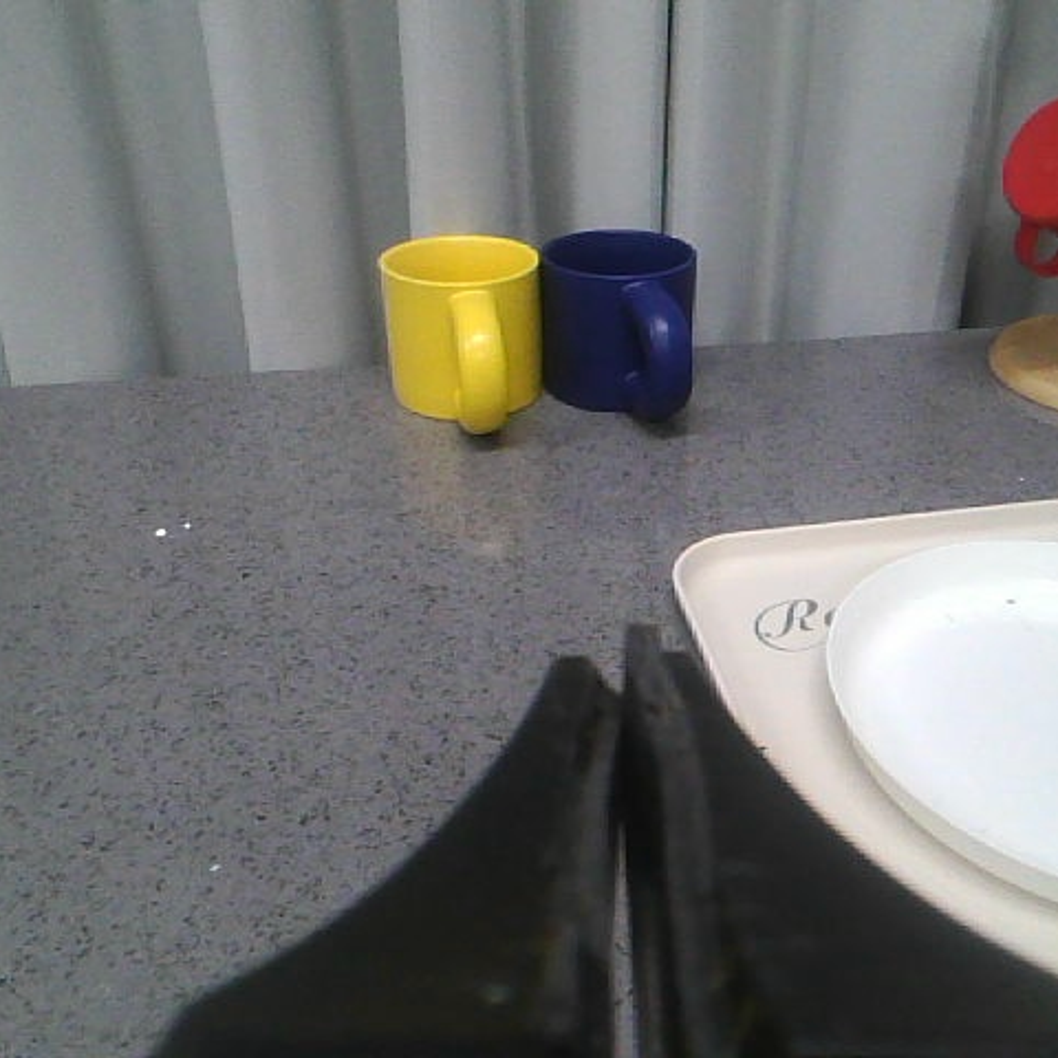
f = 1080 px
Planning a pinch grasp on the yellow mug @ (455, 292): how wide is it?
0.083 m
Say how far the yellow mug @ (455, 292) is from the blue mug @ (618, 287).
0.085 m
